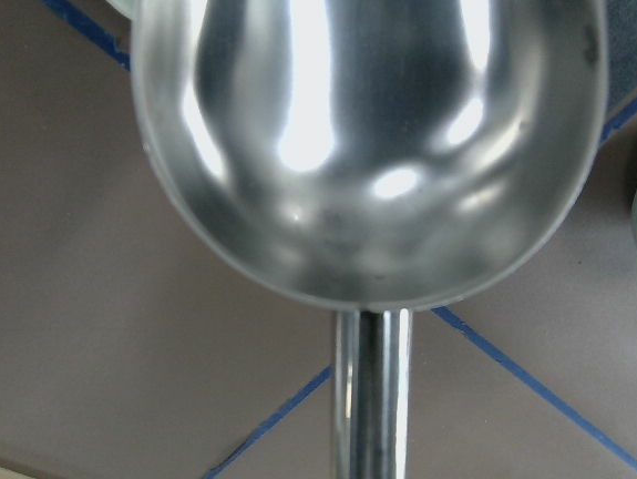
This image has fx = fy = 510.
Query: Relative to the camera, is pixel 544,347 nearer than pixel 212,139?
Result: no
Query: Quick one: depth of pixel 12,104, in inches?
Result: about 11.6 inches
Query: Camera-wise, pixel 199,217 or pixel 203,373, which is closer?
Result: pixel 199,217
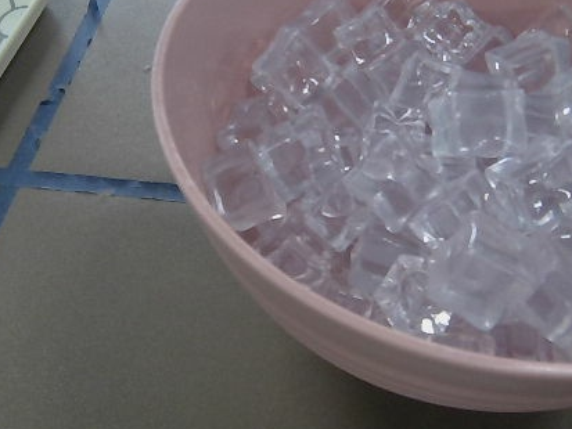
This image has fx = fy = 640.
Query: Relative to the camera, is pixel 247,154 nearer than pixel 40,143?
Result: yes
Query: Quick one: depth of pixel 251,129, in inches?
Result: about 9.0 inches
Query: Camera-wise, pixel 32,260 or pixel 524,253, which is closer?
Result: pixel 524,253
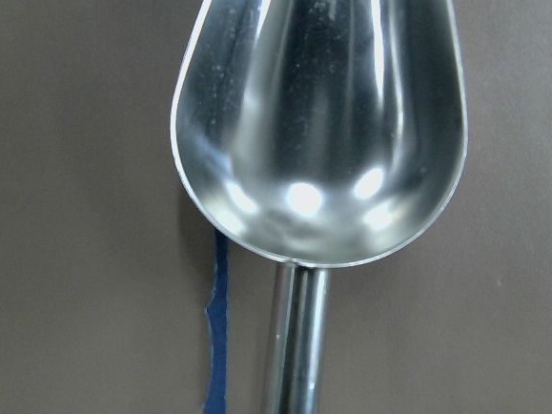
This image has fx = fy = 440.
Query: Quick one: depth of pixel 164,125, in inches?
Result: about 7.4 inches
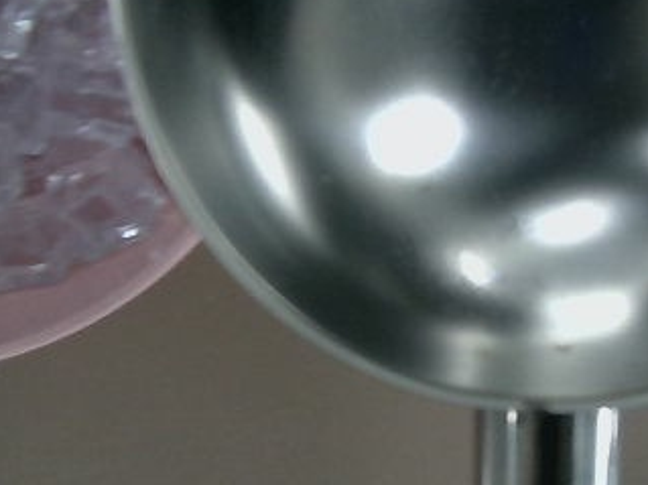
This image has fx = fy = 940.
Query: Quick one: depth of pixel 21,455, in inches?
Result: about 13.4 inches
